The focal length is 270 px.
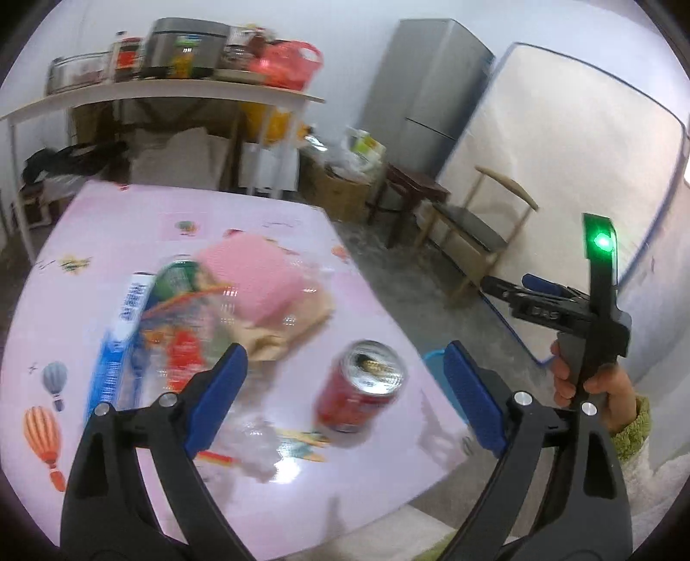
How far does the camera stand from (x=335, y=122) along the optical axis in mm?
1950

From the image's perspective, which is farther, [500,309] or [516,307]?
[500,309]

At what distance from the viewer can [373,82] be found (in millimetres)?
1776

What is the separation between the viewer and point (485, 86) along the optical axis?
1.38 metres

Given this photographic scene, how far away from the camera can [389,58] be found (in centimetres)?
157.4

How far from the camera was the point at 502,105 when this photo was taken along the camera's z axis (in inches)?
51.53

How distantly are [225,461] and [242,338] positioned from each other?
12.4 centimetres

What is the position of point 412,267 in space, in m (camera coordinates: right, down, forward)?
(0.379, -0.046, 1.519)

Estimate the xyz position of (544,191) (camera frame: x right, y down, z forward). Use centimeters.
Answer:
(114.5, -48.3, 116.6)

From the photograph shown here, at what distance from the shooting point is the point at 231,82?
1.758 ft

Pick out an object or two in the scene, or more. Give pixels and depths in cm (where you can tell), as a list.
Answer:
- white mattress (574, 181)
- tall grey refrigerator (425, 86): 136.9 cm
- red basket (289, 63): 69.3 cm
- white shelf table (173, 93): 47.7 cm

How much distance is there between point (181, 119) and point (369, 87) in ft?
4.90

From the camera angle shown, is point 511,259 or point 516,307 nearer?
point 516,307

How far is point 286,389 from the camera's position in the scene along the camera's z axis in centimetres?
26.6

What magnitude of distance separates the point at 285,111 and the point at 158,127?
0.83m

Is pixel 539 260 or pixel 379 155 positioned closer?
pixel 539 260

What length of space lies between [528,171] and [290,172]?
1.50m

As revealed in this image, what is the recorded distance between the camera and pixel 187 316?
0.20 meters
